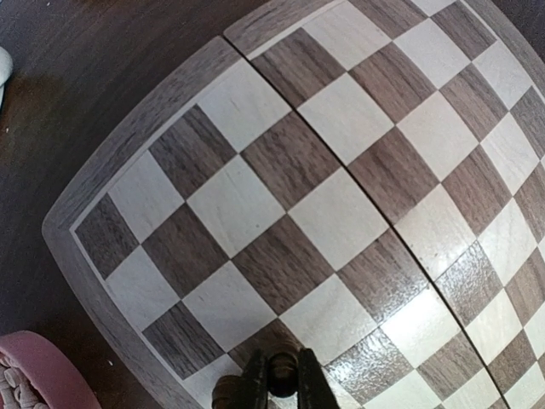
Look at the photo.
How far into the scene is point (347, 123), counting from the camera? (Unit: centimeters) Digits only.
11.0

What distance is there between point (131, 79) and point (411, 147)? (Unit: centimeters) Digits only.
15.8

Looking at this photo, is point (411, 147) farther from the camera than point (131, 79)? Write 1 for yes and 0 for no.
0

